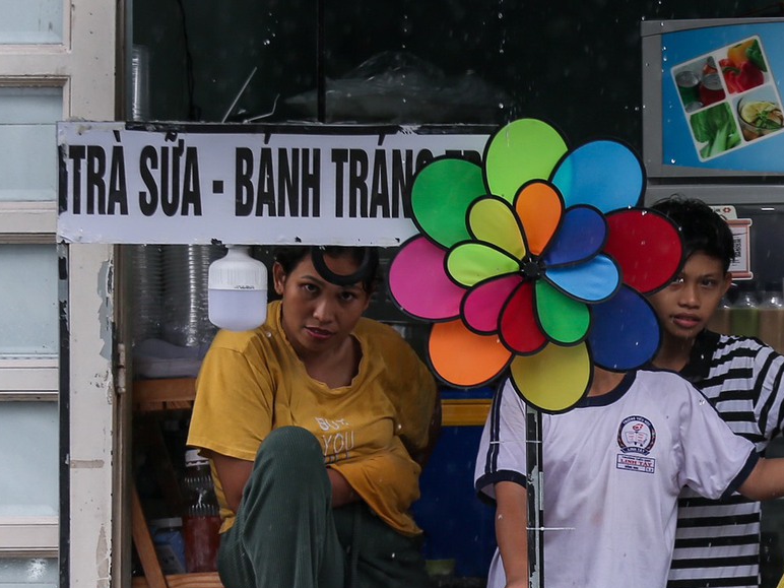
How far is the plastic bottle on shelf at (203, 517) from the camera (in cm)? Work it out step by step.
Opposite edges: (197, 449), (196, 572)
True size ≈ 33.0 cm
Size in the image = √((197 − 196)² + (572 − 449)²) = 123 px
Focal length ≈ 5300 px
Distance from the camera = focal length × true size ÷ size in the image = 5300 × 33.0 ÷ 123 = 1422.0 cm
